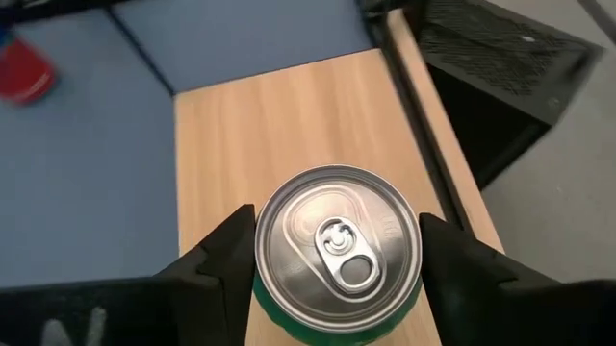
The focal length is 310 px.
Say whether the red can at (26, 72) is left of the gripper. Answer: yes
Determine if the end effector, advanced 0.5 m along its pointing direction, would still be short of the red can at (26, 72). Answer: no
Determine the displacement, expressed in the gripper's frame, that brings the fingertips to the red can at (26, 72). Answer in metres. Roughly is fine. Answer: 0.33 to the left / 0.04 up / 0.26 forward
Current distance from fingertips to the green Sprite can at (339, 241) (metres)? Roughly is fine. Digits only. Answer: 0.02
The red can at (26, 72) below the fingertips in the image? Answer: no
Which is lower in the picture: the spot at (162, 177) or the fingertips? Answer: the fingertips
